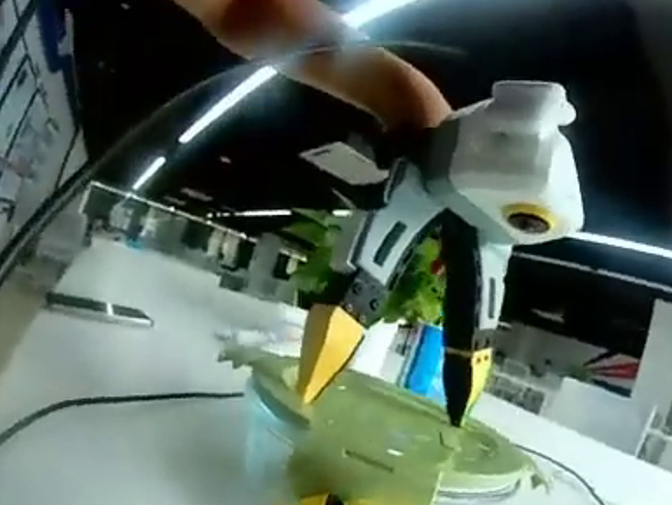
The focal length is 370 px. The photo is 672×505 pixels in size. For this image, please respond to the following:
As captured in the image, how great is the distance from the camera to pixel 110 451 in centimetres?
15.9

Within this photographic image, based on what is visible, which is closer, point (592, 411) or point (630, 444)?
point (630, 444)

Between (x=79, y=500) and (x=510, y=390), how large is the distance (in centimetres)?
427.6

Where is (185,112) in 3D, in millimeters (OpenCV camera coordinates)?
(-1872, -1850, 4207)

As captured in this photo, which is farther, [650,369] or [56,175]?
[56,175]

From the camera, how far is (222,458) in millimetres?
206

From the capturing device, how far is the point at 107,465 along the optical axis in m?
0.145

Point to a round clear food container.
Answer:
[295,442]

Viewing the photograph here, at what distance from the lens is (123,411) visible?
8.36 inches

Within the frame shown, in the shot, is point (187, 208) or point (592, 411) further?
point (187, 208)

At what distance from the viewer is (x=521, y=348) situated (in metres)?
5.160

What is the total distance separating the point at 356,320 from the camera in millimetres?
166

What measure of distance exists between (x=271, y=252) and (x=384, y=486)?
545.5cm

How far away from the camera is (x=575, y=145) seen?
8.198 feet

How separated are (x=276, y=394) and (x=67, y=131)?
18.391 feet

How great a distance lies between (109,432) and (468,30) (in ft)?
8.529

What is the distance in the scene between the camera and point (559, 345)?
15.494 ft

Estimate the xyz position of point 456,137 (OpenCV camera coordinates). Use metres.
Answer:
(0.060, -0.061, 0.178)
